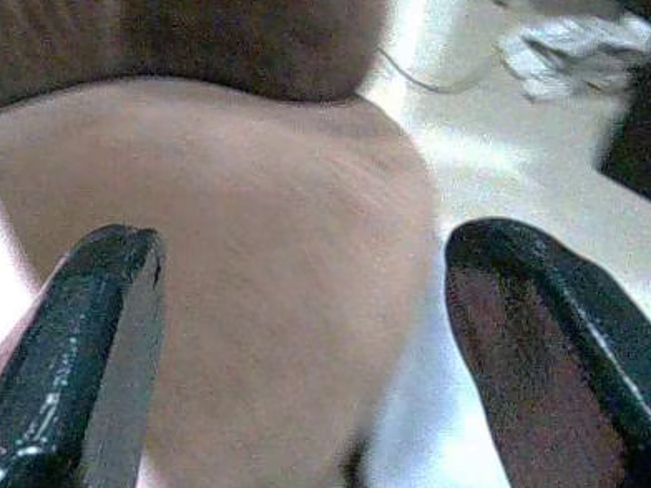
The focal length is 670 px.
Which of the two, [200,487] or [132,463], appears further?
[200,487]

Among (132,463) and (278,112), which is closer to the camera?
(132,463)

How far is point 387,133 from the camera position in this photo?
78.8 centimetres

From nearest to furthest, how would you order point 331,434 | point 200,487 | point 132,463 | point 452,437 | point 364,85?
point 132,463, point 200,487, point 331,434, point 452,437, point 364,85

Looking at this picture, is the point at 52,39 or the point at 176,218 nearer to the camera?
the point at 176,218

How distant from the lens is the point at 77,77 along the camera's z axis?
0.780m

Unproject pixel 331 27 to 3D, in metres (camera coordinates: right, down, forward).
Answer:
(0.005, -0.244, 0.746)

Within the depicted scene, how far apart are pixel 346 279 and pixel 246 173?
0.154 metres

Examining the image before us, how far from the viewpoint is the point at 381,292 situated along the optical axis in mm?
615

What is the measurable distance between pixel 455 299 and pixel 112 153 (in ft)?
2.053

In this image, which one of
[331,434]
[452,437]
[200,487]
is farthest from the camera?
[452,437]

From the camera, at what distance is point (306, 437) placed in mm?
552

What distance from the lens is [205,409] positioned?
1.655 ft

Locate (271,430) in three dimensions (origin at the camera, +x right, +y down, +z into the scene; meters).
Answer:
(-0.043, 0.140, 0.525)

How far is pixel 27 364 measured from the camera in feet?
0.208

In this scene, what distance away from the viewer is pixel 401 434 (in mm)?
715

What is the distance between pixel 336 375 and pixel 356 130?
12.71 inches

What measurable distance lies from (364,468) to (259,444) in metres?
0.208

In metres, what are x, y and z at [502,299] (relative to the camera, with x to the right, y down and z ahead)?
(0.022, 0.007, 0.091)

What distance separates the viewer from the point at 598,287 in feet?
0.263

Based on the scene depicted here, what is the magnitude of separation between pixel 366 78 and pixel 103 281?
77.9 centimetres

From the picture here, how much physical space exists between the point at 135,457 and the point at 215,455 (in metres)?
0.440

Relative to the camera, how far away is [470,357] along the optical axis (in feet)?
0.343
